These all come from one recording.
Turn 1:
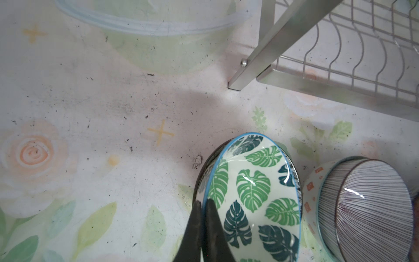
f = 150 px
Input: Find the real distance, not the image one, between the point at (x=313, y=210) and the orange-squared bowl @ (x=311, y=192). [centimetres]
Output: 1.8 cm or so.
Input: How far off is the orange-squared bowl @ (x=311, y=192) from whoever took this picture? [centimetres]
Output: 17.3 cm or so.
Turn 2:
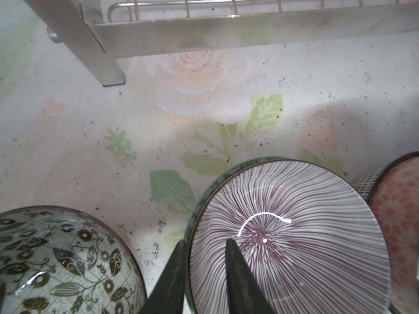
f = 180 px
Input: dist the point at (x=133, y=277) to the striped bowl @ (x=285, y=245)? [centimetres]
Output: Roughly 11.6 cm in a straight line.
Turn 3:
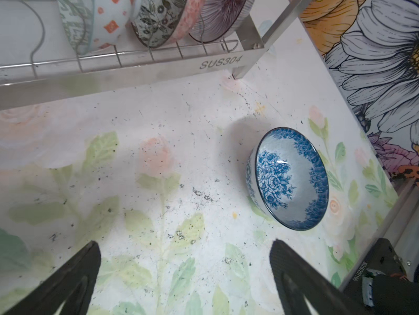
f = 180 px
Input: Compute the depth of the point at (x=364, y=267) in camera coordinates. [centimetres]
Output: About 32.8 cm.
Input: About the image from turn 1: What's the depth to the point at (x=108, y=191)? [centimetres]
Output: Close to 17.4 cm.
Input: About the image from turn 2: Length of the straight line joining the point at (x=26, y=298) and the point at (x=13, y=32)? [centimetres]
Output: It's about 20.9 cm.
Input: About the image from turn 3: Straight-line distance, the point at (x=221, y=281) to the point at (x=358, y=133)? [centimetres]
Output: roughly 42.6 cm
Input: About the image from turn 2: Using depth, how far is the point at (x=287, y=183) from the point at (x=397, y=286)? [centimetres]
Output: Looks like 7.5 cm.
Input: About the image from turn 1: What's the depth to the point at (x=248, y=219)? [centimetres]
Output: The camera is 15.4 cm from the point at (x=248, y=219).
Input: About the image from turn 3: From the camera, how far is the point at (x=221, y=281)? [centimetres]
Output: About 22.0 cm.
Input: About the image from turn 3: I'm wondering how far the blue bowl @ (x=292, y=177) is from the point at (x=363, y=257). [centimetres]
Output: 20.1 cm or so.
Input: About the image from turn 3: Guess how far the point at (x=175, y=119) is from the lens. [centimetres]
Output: About 23.8 cm.
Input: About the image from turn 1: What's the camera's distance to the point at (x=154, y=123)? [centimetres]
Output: Approximately 19.0 cm.
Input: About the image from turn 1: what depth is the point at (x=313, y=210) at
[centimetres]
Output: 16.5 cm or so.
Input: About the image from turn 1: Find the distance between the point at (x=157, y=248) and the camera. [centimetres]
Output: 17.6 cm from the camera.
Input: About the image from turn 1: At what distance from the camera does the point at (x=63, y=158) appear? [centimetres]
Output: Depth: 16.9 cm.
